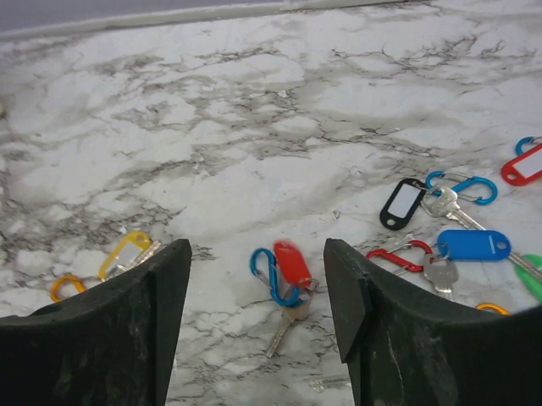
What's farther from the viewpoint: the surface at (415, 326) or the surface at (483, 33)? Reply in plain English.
Between the surface at (415, 326) and the surface at (483, 33), the one lying at greater depth is the surface at (483, 33).
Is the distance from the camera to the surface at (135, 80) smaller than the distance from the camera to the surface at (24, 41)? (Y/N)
Y.
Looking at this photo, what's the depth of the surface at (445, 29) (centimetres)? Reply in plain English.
The estimated depth of the surface at (445, 29) from the camera is 36.0 cm.
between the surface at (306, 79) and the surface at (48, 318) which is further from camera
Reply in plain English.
For the surface at (306, 79) versus the surface at (48, 318), the deeper object is the surface at (306, 79).
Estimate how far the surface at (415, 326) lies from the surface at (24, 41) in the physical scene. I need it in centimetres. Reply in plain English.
The actual distance between the surface at (24, 41) and the surface at (415, 326) is close to 63.1 cm.
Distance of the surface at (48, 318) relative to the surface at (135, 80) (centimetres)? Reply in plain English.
Measured in 3D, the distance from the surface at (135, 80) to the surface at (48, 318) is 39.2 cm.
